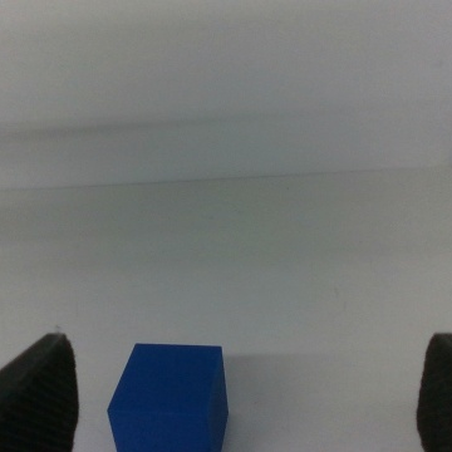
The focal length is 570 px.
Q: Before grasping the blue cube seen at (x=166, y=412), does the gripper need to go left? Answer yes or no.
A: Yes.
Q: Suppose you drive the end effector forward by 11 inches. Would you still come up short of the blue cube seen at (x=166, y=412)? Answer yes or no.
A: No.
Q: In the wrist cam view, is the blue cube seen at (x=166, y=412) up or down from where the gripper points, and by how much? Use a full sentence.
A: In the eye-in-hand camera, the up/down gap between the gripper's aim and the blue cube seen at (x=166, y=412) is 4.2 inches down.
